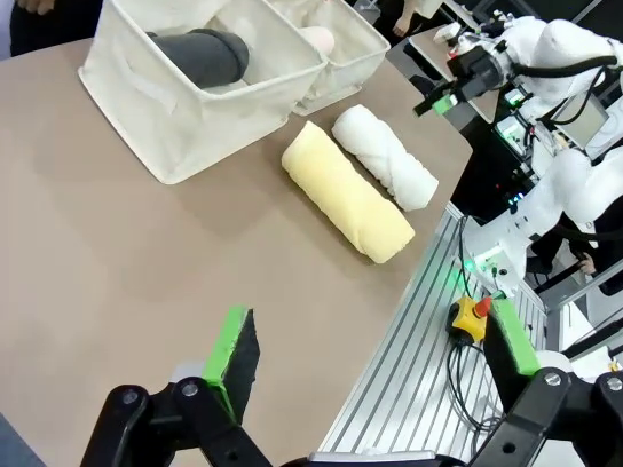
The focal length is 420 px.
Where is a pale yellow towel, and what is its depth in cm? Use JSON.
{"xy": [372, 223], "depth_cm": 56.2}
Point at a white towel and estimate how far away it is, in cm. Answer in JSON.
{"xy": [362, 134], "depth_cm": 69.5}
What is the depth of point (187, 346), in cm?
35.4
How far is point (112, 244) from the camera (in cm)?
35.9
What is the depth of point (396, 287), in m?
0.60
